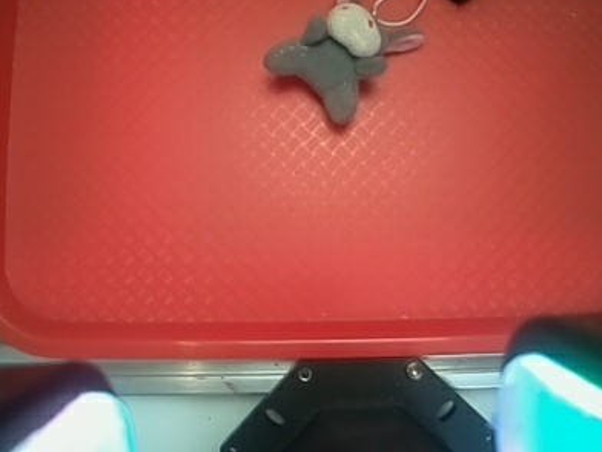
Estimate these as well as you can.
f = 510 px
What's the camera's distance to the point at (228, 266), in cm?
29.3 cm.
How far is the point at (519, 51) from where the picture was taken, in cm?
30.1 cm.
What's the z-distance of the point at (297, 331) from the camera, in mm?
282 mm.
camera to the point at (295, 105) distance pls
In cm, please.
30.0 cm.
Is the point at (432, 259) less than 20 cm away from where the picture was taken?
No.
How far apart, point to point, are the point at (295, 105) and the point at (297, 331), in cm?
13.1 cm.
